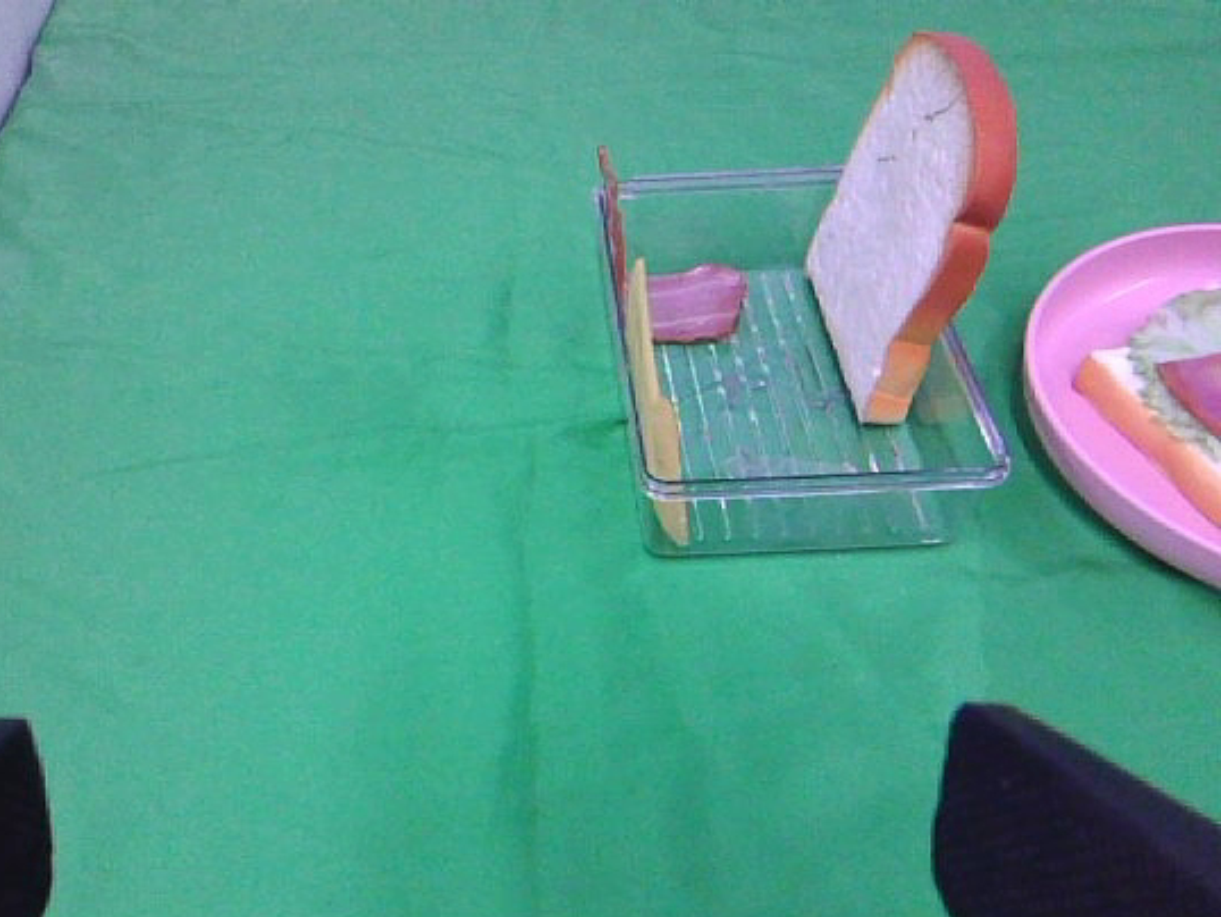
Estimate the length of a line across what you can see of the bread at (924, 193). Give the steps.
Actual size ≈ 13.4 cm
Opposite edges: (844, 375), (985, 55)
Size in the image = √((985 - 844)² + (375 - 55)²) = 350 px
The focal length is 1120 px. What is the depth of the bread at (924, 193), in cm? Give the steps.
Depth = focal length · actual size / size in the image = 1120 · 13.4 / 350 = 42.9 cm
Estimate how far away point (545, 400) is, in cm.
49.6
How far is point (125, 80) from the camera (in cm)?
67.3
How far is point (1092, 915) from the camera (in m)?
0.095
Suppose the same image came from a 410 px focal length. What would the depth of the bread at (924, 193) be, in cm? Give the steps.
Depth = focal length · actual size / size in the image = 410 · 13.4 / 350 = 15.7 cm
